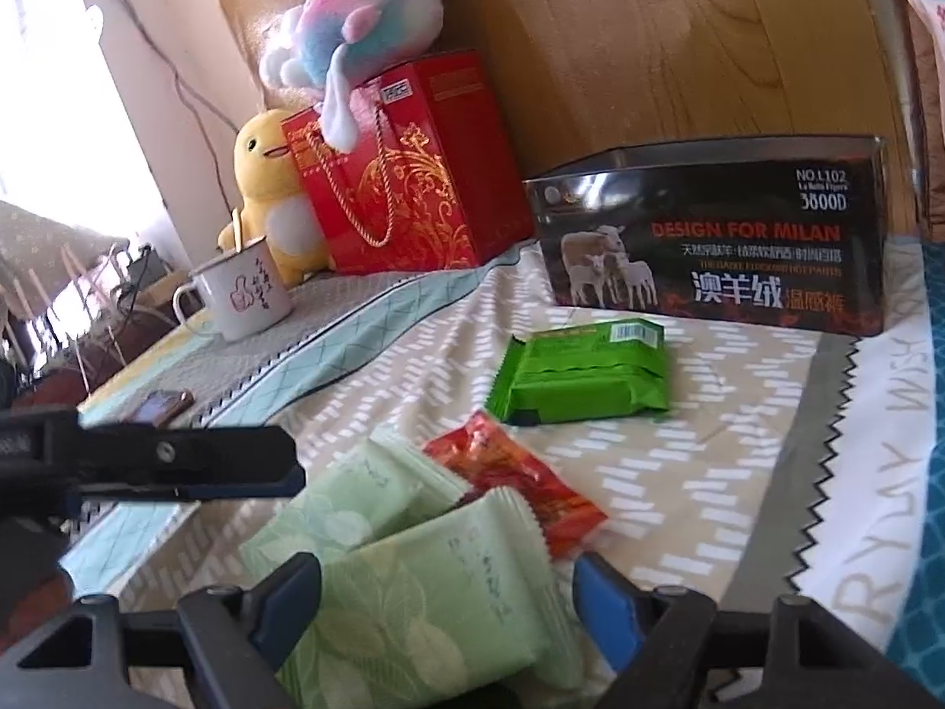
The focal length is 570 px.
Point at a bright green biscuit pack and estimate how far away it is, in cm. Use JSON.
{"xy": [581, 385], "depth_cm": 22.6}
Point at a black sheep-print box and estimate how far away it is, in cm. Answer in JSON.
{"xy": [718, 236], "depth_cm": 24.0}
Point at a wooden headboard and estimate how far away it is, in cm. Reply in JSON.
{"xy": [649, 45], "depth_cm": 35.3}
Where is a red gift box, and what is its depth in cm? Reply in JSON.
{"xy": [405, 167], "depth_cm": 46.9}
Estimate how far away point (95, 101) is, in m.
0.682
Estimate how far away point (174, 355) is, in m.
0.589
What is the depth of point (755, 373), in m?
0.215
